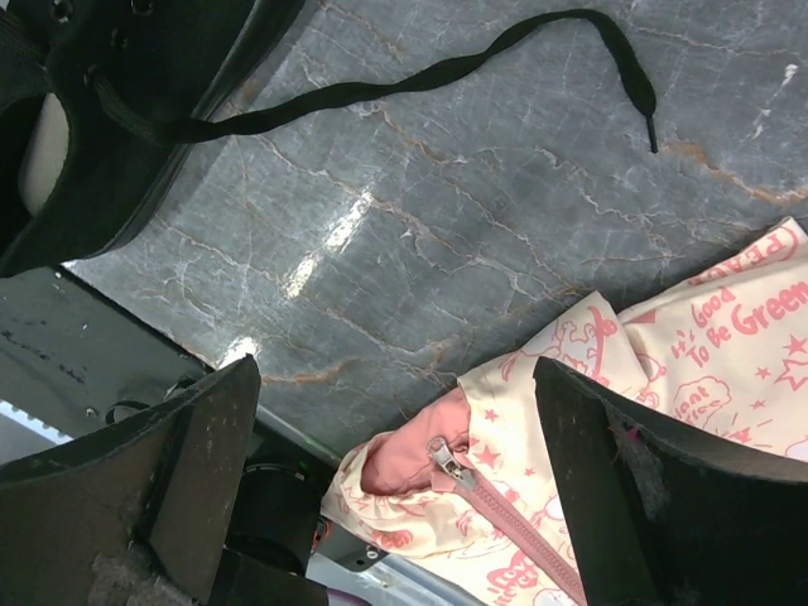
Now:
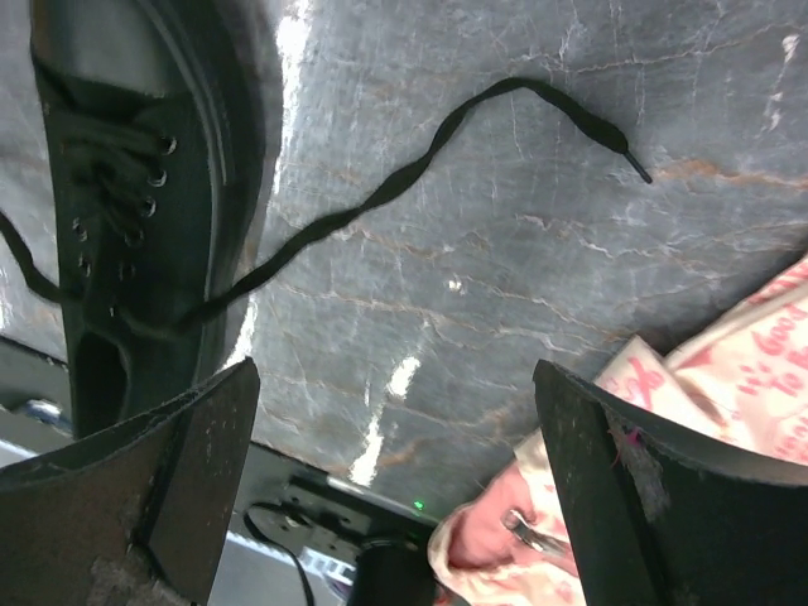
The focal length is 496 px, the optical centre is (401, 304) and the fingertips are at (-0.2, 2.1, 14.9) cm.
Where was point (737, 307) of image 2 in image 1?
[679, 285]
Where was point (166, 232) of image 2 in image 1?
[173, 25]
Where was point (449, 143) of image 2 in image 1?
[506, 52]
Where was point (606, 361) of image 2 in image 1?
[558, 313]
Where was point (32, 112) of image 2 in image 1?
out of view
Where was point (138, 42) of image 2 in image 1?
out of view
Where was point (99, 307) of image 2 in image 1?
[71, 65]
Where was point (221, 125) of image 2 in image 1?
out of view
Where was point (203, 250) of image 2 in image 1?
[216, 60]
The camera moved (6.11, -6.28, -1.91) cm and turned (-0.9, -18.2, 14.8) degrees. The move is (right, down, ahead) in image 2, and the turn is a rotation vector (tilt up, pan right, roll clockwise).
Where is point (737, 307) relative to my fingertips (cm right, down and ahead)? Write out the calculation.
In image 1: (679, 285)
Lens distortion: small
Without the rotation = (679, 285) rotated by (0.9, 18.2, -14.8) degrees = (919, 156)
Shift in x = 919 - 737 = 182 px
Pixels from centre = 919 - 401 = 518 px
Depth = (focal length * move right - pixels from centre * move ahead) / shift = (496 * 6.11 - 518 * (-1.91)) / 182 = (3030.56 - (-989.38)) / 182 = 4019.94 / 182 = 22.1 cm
Right of the camera ≈ 15.2 cm
Down from the camera ≈ 0.2 cm
Offset = (right, down, depth) - fingertips = (15.2, 0.2, 22.1) - (-0.2, 2.1, 14.9) = (15.4, -1.9, 7.2) cm
Between the fingers? no
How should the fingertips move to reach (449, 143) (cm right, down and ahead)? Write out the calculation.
In image 1: (506, 52)
Lens distortion: small
Without the rotation = (506, 52) rotated by (0.9, 18.2, -14.8) degrees = (607, -28)
Shift in y = -28 - 143 = -171 px
Pixels from centre = -28 - 304 = -332 px
Depth = (focal length * move down - pixels from centre * move ahead) / shift = (496 * (-6.28) - (-332) * (-1.91)) / (-171) = (-3114.88 - 634.12) / (-171) = -3749 / (-171) = 21.9 cm
Right of the camera = (x - centre x) * depth / focal length = (449 - 401) * 21.9 / 496 = 2.1 cm
Down from the camera = (y - centre y) * depth / focal length = (143 - 304) * 21.9 / 496 = -7.1 cm
Offset = (right, down, depth) - fingertips = (2.1, -7.1, 21.9) - (-0.2, 2.1, 14.9) = (2.3, -9.2, 7.0) cm
Between the fingers? no
